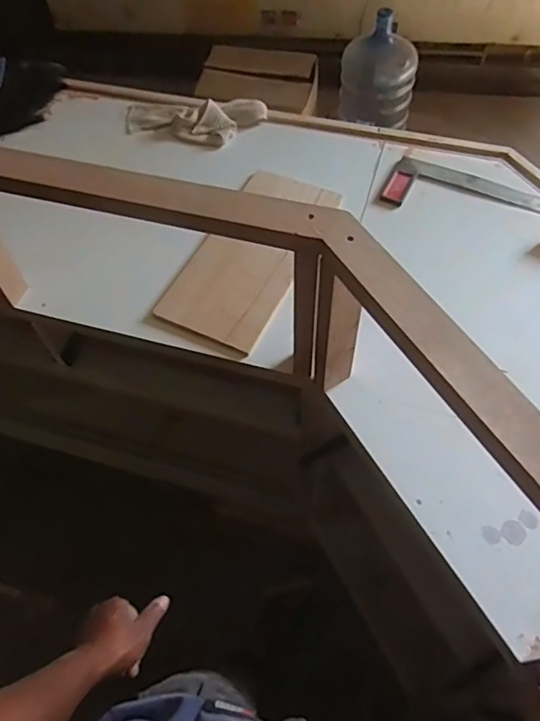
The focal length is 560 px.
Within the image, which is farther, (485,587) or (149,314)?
(149,314)

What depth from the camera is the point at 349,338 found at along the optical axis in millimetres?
719

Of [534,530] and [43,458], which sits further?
[43,458]

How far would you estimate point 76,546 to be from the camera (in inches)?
58.84

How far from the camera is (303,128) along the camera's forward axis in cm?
113.7

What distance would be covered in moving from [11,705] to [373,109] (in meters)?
2.234

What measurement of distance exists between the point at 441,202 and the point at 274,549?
0.869 m

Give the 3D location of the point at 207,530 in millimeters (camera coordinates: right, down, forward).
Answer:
(-159, 430, 1447)

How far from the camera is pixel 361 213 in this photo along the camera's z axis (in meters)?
1.000

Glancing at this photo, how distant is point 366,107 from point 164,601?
6.714ft

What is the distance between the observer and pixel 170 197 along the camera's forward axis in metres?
0.619

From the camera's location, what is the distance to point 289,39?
2340 millimetres

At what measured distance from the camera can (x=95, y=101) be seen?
1.215 metres

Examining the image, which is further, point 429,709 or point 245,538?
point 245,538

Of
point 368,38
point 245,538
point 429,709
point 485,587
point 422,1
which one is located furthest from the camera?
point 422,1

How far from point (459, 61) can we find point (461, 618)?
242.5cm

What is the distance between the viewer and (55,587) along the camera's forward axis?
1.444m

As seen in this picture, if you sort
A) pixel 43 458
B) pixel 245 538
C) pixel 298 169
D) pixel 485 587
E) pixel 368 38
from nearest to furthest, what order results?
pixel 485 587 < pixel 298 169 < pixel 245 538 < pixel 43 458 < pixel 368 38

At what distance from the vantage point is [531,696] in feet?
2.082

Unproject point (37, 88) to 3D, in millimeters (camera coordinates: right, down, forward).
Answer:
(-521, -612, 1232)

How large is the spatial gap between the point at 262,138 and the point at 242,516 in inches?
35.22

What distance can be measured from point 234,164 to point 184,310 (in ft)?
1.176

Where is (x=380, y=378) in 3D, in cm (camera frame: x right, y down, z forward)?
(15.8, 2.4, 80.5)
